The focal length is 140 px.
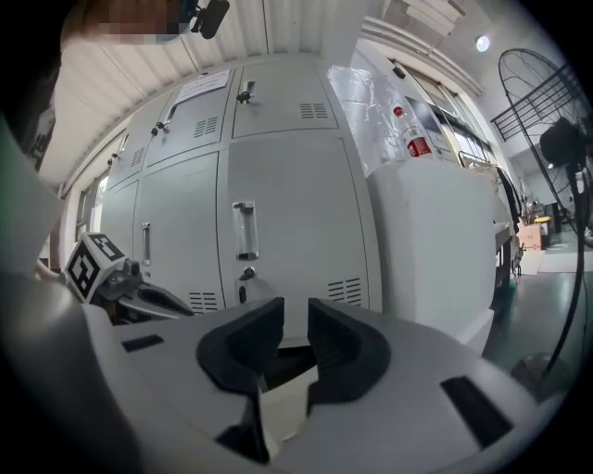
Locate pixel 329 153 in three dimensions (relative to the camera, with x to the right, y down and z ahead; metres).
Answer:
(0.066, -0.168, 0.259)

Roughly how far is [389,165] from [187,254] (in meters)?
0.473

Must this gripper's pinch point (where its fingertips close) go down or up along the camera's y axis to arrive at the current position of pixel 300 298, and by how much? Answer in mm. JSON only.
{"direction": "down", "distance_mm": 62}

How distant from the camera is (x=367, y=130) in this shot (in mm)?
327

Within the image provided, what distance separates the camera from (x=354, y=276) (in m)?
0.246

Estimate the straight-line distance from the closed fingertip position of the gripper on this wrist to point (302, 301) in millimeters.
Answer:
149

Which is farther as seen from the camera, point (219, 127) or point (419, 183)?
point (219, 127)

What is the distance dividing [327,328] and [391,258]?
0.238m

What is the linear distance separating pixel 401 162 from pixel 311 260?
27.6 centimetres

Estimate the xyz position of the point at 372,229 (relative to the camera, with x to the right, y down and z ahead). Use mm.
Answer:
(146, -11, 251)

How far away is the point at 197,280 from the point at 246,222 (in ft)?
0.543

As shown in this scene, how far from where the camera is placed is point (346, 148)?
0.856 feet

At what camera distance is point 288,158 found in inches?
10.02

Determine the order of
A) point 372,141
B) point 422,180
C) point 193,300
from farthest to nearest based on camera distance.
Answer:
point 372,141 → point 193,300 → point 422,180

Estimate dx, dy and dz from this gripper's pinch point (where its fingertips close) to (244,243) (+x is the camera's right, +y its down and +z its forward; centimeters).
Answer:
(-8.7, -3.9, 13.2)

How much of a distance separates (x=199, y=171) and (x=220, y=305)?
28.9cm

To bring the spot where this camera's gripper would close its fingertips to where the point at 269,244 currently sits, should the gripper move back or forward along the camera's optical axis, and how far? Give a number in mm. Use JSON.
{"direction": "forward", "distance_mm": 136}

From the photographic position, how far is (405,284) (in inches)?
9.37

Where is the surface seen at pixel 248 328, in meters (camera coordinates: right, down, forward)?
(-0.027, 0.052, 0.068)

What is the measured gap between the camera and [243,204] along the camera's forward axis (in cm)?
24.4

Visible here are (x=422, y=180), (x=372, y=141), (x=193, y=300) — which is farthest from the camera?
(x=372, y=141)

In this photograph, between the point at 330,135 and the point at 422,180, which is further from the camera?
the point at 330,135

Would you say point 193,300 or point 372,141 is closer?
point 193,300

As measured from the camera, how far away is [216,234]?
0.244 m

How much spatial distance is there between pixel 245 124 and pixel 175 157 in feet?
0.672

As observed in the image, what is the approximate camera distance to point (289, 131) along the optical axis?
25.9 centimetres

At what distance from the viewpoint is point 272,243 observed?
24.3cm
